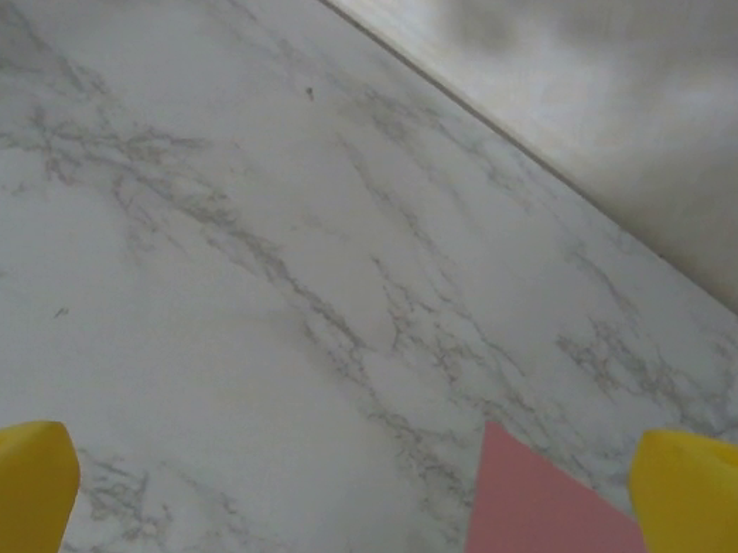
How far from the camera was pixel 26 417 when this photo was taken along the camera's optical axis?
0.179 m

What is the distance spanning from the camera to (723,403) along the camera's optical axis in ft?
1.616

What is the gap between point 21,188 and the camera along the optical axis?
0.686 ft

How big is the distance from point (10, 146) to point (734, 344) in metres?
0.630

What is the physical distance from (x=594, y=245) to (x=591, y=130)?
0.308 feet

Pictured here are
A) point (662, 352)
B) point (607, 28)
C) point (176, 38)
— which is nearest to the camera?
point (176, 38)

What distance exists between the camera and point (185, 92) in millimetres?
279

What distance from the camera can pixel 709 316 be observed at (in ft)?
1.820

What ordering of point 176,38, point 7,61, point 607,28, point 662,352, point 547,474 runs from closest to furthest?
point 7,61 → point 176,38 → point 547,474 → point 607,28 → point 662,352

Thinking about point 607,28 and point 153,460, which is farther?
point 607,28

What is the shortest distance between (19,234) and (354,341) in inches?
6.00

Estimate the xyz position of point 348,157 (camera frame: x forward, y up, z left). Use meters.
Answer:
(0.332, 0.071, 0.013)

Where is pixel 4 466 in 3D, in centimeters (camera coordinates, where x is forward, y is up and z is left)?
(7.4, -2.6, 5.1)

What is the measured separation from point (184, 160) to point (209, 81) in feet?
0.188

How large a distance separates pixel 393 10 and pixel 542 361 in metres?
0.262

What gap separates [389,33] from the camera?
0.407 meters

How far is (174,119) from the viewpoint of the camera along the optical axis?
267 millimetres

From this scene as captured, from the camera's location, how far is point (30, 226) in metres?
0.205

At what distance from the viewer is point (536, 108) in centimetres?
44.2

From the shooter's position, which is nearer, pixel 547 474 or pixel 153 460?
pixel 153 460

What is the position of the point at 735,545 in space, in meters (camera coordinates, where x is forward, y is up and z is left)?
(0.072, -0.034, -0.047)

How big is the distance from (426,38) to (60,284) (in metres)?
0.313

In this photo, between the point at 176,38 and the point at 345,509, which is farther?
the point at 176,38
